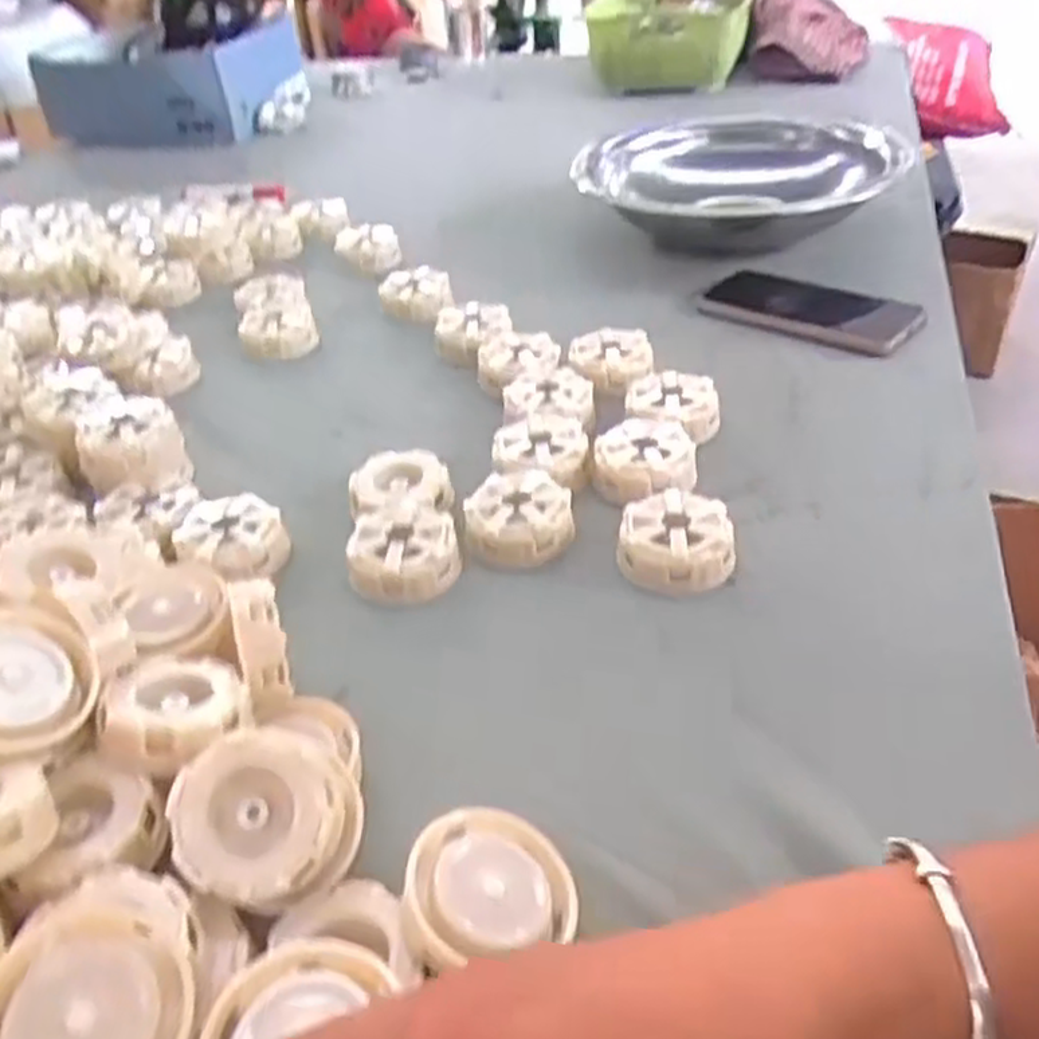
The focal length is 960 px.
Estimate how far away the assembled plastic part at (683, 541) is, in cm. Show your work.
Opposite edges: (616, 544), (735, 543)
Physical span ≈ 6.5 cm
Apparent span = √((735 − 616)² + (544 − 543)²) = 119 px
Distance = focal length × physical span / apparent span = 960 × 6.5 / 119 = 52.4 cm
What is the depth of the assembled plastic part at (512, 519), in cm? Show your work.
Opposite edges: (463, 521), (574, 521)
Physical span ≈ 6.5 cm
Apparent span = 574 − 463 = 111 px
Distance = focal length × physical span / apparent span = 960 × 6.5 / 111 = 56.2 cm
